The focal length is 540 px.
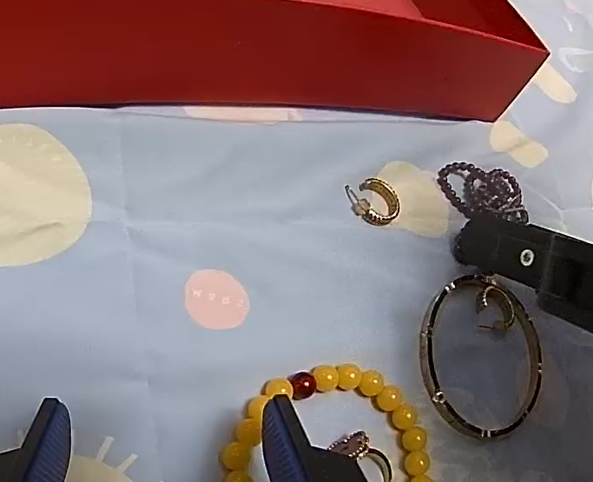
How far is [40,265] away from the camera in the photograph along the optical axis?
0.447 ft

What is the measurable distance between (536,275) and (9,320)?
158 millimetres

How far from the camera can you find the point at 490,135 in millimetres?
247

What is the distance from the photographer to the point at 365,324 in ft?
0.545

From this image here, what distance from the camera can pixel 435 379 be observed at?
6.44 inches

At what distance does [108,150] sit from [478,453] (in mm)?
155

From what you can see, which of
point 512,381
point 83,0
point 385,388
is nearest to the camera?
point 83,0

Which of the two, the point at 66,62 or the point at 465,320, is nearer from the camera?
the point at 66,62

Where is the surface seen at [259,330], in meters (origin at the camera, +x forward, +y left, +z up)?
(0.152, 0.010, -0.025)

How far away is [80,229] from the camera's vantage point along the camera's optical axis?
0.480 ft

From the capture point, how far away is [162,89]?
0.174m

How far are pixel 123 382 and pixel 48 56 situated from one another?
101 mm

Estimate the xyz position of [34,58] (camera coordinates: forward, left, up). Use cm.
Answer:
(14.3, 7.8, 5.8)

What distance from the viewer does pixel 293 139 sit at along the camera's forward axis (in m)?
0.193

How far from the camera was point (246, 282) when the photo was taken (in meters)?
0.158

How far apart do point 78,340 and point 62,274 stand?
0.020 m

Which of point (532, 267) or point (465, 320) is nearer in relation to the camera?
point (532, 267)

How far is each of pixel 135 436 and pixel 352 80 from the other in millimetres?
148

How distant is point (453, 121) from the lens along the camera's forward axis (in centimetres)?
24.0

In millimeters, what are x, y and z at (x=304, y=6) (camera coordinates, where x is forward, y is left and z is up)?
(161, -6, 75)

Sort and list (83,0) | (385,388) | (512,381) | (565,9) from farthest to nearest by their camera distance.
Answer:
(565,9), (512,381), (385,388), (83,0)

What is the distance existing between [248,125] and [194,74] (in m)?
0.028
